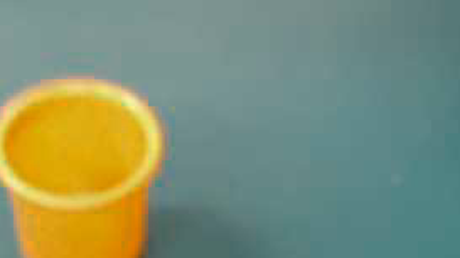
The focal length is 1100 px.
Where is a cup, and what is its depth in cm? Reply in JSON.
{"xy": [78, 174], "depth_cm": 42.9}
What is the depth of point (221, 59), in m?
0.483
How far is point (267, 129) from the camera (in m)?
0.460
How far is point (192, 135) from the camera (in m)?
0.457
